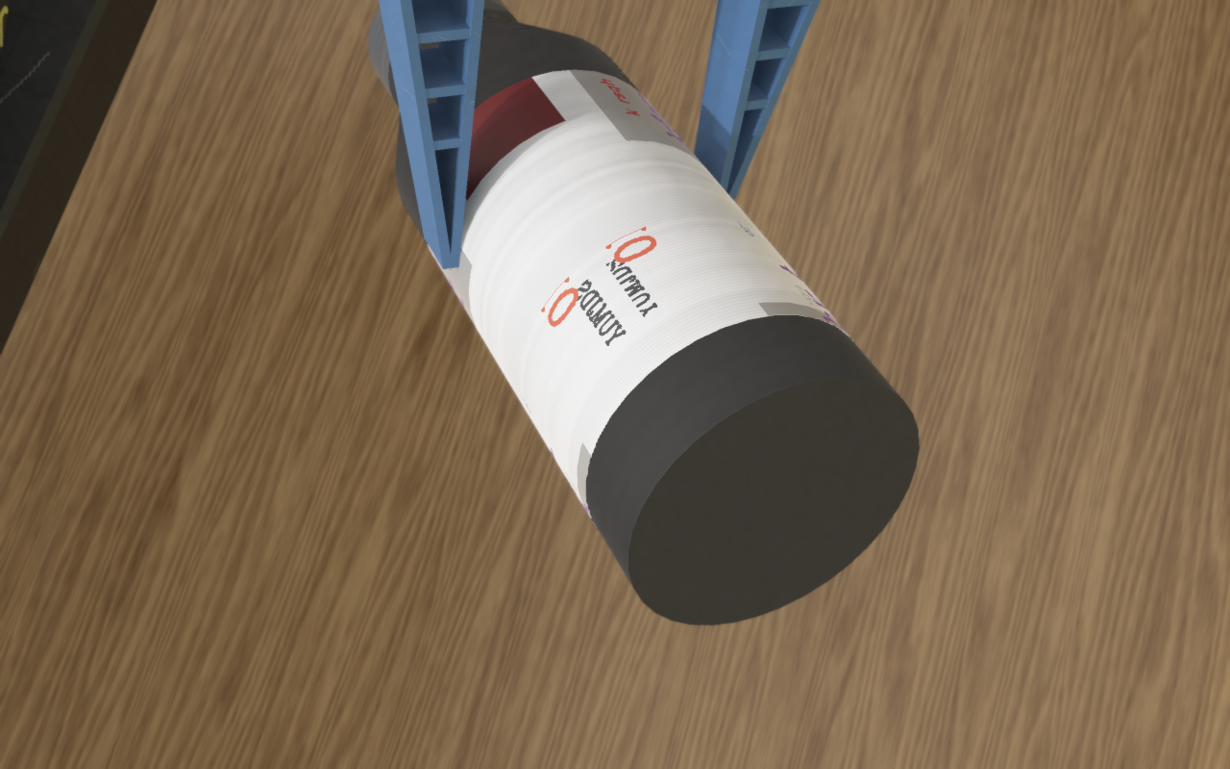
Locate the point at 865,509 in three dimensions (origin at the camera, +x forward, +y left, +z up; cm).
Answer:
(24.9, -3.8, -1.9)

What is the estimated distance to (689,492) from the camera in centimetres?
22.7

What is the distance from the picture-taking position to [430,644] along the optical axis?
1.289 metres

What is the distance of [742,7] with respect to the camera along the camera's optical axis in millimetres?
270

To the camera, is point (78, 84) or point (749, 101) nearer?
point (749, 101)

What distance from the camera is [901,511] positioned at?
1.337 metres

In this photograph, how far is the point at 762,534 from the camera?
0.241m

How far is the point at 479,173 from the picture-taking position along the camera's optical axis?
27.2cm

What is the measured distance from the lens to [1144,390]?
4.517 ft

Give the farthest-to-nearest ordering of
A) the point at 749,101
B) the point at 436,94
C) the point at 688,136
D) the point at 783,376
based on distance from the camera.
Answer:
the point at 688,136
the point at 749,101
the point at 436,94
the point at 783,376

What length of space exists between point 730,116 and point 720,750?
1.050 metres

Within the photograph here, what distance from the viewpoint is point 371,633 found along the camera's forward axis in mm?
1290

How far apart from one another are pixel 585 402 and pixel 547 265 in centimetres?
2.6

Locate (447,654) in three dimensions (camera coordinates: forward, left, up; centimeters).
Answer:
(128.7, 13.4, -21.5)

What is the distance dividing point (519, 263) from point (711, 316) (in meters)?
0.039

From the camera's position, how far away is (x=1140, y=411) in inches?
53.97

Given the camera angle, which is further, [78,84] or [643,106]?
[78,84]

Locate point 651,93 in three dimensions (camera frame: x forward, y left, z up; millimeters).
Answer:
(1442, -32, 259)

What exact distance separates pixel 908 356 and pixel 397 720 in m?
0.522

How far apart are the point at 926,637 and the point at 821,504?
110.2cm

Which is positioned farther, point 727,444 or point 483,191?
point 483,191

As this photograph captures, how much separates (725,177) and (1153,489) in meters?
1.154

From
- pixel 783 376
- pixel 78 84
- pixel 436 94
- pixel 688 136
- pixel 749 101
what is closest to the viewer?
pixel 783 376
